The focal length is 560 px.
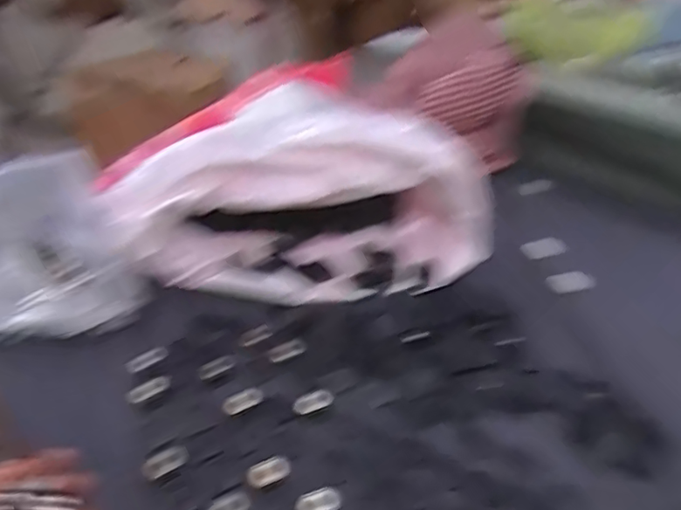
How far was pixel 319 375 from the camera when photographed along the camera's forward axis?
587 millimetres

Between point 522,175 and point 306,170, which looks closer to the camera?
point 306,170

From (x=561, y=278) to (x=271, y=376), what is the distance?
0.447 m

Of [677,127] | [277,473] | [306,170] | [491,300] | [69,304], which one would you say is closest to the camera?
[277,473]

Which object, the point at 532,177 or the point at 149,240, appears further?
the point at 532,177

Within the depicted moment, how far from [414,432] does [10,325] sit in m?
0.411

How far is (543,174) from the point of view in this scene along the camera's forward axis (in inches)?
39.42

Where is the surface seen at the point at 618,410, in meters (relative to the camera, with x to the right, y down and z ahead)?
(0.279, 0.156, 0.562)

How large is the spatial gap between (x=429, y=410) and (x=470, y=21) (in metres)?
0.881

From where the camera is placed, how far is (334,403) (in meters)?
0.558

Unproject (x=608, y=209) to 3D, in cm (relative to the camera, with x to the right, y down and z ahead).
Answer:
(47.5, -8.1, 98.9)

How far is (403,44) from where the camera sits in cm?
118.4

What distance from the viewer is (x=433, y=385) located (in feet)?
1.914

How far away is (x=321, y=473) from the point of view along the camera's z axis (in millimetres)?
497

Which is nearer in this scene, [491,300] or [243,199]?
[243,199]

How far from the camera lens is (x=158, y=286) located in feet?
2.100

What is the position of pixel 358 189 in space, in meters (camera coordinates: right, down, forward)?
(0.021, -0.077, 0.651)

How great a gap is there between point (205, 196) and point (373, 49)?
70.1 centimetres

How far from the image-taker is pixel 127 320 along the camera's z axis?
0.618m

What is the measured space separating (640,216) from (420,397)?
64.1cm

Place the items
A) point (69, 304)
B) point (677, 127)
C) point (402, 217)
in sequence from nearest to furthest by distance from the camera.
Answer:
point (69, 304), point (402, 217), point (677, 127)

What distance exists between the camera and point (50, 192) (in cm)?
61.8

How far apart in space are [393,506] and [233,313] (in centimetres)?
28.3
